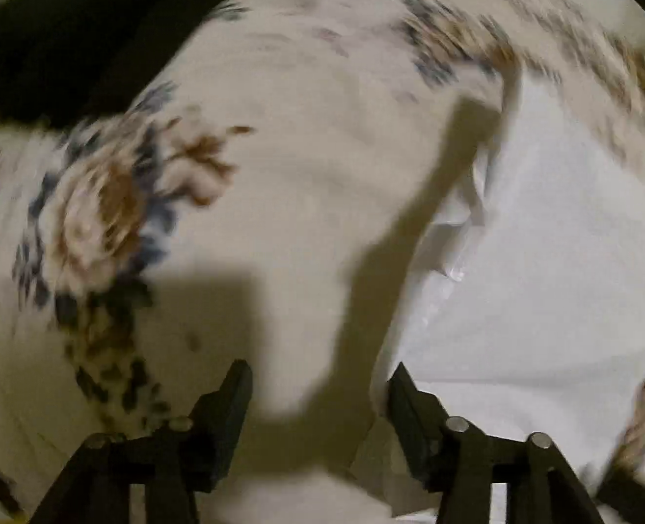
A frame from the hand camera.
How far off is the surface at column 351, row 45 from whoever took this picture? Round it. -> ~20 centimeters
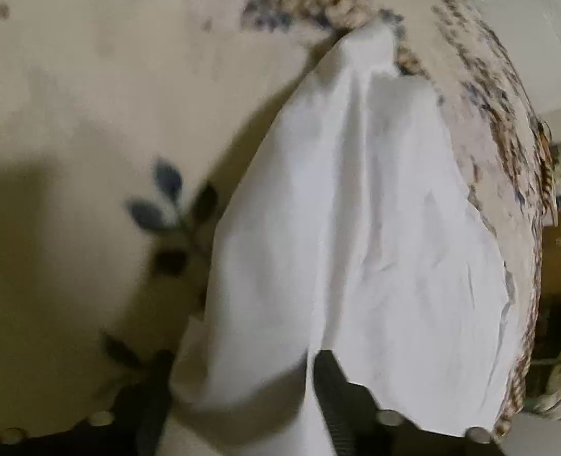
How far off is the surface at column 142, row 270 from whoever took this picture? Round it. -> ~12 centimeters
